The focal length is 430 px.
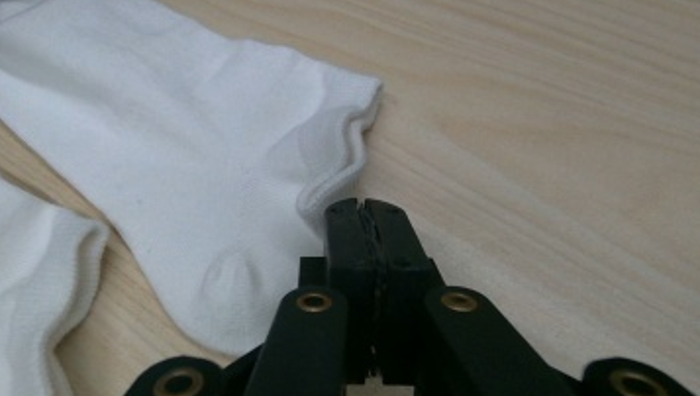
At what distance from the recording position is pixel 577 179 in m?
0.13

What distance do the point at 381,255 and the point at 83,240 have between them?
92 millimetres

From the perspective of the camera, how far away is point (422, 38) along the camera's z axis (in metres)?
0.16

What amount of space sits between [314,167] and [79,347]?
78 millimetres

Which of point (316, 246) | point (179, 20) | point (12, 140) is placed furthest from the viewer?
point (179, 20)

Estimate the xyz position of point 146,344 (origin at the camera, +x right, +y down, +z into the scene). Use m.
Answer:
(-0.052, 0.037, 0.105)

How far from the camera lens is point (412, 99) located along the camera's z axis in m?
0.14

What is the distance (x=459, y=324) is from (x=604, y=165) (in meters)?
0.09

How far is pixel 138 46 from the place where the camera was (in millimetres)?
151

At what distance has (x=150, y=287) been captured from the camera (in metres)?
0.10

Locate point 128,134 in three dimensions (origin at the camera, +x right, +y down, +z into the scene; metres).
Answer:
(-0.067, -0.019, 0.125)

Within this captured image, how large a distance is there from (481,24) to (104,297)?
0.15m

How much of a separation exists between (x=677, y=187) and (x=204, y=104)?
14.1 cm

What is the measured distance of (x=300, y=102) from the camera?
12.8cm

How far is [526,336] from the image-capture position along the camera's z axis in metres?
0.11

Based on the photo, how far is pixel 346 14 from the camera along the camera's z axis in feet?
0.54

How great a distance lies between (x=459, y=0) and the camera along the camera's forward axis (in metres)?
0.17

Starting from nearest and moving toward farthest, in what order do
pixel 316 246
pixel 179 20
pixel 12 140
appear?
pixel 316 246 < pixel 12 140 < pixel 179 20

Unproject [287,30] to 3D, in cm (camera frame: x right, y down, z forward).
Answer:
(-2.4, -6.4, 16.1)

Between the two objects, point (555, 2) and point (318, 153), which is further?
point (555, 2)

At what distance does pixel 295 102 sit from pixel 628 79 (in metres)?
0.11

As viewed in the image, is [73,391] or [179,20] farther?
[179,20]

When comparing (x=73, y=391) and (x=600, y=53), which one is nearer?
(x=73, y=391)
